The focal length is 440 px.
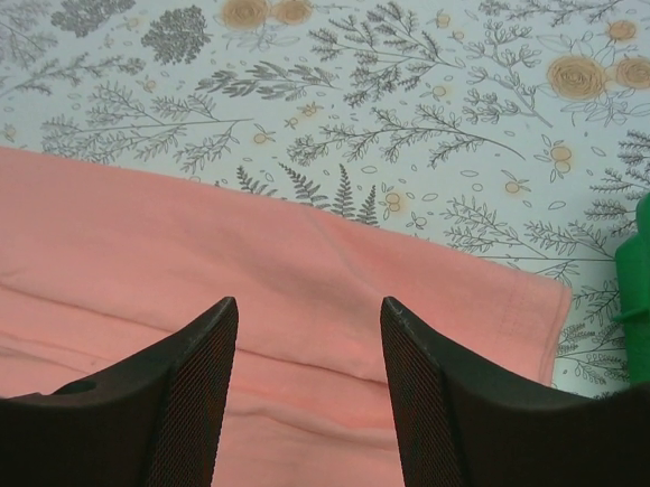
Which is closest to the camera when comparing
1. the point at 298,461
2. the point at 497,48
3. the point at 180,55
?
the point at 298,461

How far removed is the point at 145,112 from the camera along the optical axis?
33.6cm

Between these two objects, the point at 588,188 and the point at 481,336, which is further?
the point at 588,188

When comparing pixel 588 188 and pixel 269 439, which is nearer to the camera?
pixel 269 439

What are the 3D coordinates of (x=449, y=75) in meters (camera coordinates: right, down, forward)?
(0.092, -0.123, 0.327)

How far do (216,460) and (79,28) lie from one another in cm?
36.8

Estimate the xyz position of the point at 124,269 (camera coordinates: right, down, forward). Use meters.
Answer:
(-0.131, 0.017, 0.283)

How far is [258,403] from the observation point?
0.244m

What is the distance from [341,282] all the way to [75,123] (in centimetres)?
24.9

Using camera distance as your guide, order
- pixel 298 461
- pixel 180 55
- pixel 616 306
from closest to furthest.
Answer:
1. pixel 298 461
2. pixel 616 306
3. pixel 180 55

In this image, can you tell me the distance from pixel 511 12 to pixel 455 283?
0.229 meters

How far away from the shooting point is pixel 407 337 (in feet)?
0.354

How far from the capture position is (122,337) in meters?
0.270

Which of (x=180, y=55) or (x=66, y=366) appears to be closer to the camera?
(x=66, y=366)

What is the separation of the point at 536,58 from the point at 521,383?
1.043 feet

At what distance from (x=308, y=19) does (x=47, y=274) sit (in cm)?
27.4

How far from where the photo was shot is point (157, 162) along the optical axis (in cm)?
31.9

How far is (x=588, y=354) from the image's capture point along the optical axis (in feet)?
0.826

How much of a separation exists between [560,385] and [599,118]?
184 mm

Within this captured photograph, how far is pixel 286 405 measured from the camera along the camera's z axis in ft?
0.799

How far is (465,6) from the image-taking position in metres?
0.350

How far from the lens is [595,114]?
0.306 m

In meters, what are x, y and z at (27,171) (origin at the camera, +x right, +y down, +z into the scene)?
(-0.219, -0.053, 0.316)
